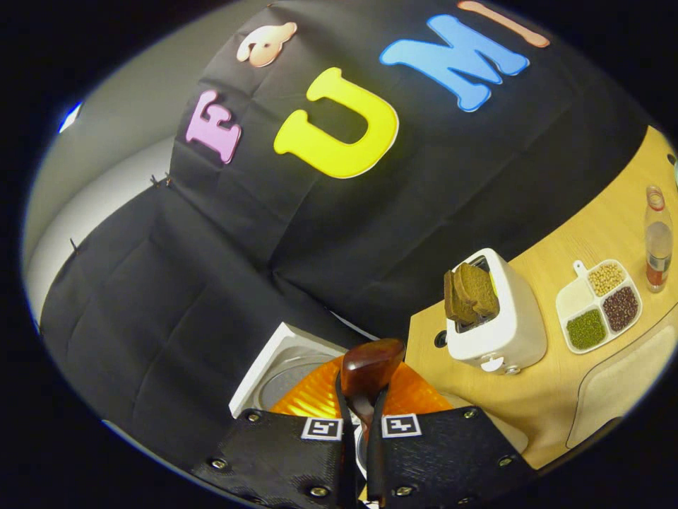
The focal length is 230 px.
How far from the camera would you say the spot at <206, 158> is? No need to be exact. Somewhere near 65cm.
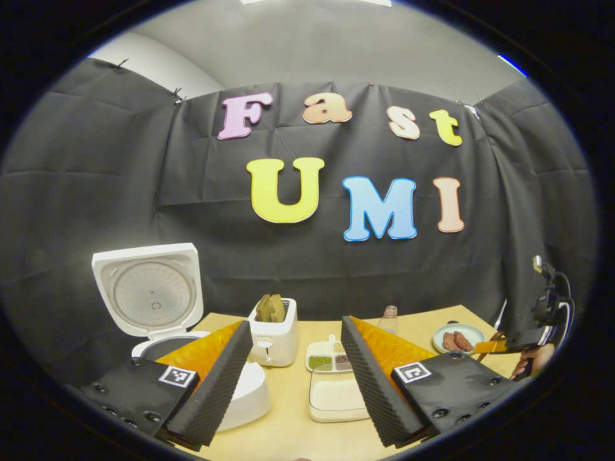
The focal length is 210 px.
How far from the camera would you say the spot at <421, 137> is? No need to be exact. Somewhere near 87cm.
